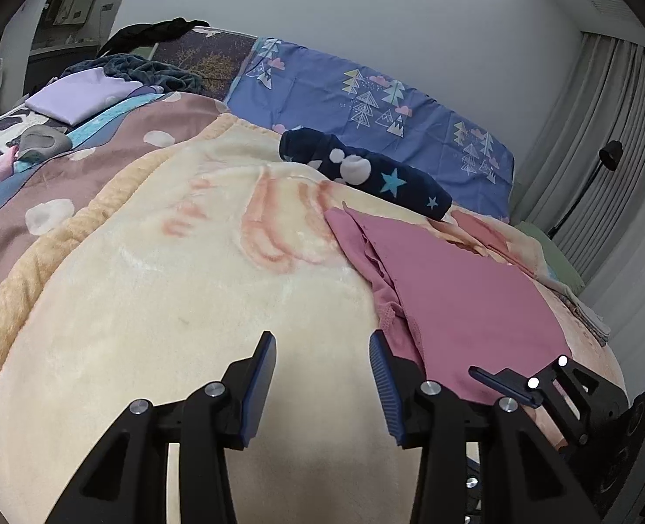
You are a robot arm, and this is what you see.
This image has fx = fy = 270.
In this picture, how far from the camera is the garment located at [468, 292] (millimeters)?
317 mm
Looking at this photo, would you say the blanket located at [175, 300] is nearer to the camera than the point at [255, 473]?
no
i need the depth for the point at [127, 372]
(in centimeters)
11 cm
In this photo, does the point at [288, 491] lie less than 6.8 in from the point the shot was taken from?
yes
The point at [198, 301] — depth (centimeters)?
17 cm
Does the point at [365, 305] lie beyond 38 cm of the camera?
no
